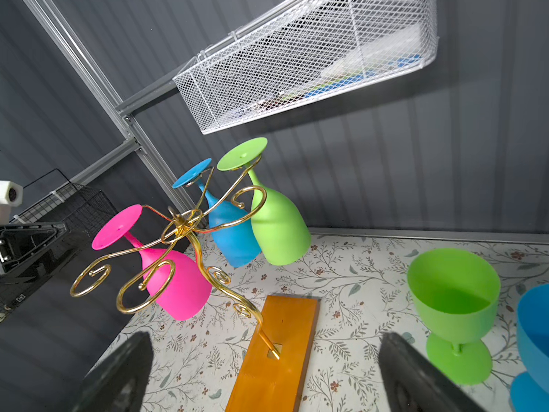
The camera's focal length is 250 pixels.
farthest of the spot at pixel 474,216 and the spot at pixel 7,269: The spot at pixel 474,216.
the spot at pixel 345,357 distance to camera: 16.6 inches.
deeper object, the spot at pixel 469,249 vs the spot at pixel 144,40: The spot at pixel 144,40.
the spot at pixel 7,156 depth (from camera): 22.4 inches.
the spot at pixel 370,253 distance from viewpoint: 21.7 inches.
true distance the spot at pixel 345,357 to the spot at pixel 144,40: 29.6 inches.
